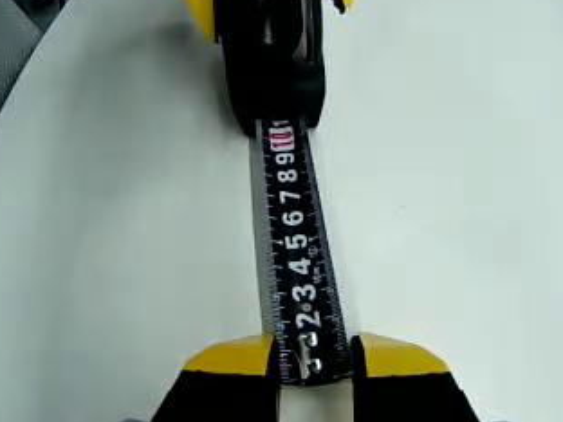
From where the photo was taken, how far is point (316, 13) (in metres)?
0.141

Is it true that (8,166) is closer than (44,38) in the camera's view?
Yes

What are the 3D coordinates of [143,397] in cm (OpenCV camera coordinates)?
(-5.1, 7.1, 12.4)

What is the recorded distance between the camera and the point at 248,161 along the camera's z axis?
6.92 inches

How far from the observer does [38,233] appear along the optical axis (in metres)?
0.161

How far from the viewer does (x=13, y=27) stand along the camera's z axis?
236 mm

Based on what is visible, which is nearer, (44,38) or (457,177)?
(457,177)

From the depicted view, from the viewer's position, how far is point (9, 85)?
0.238 meters

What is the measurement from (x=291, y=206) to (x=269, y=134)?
3.7 cm

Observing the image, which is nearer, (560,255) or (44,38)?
(560,255)

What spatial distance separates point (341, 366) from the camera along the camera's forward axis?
118 millimetres

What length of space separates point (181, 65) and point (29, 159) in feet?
0.357

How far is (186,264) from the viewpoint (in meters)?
0.151

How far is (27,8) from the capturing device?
1069mm

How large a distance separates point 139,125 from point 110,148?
0.067ft

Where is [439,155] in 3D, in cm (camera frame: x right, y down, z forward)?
(7.5, -2.5, 17.1)

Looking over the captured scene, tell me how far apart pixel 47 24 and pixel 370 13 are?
1442 mm

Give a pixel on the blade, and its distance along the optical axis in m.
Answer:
(293, 238), 0.142 m

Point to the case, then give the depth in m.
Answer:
[267, 31], 0.140 m
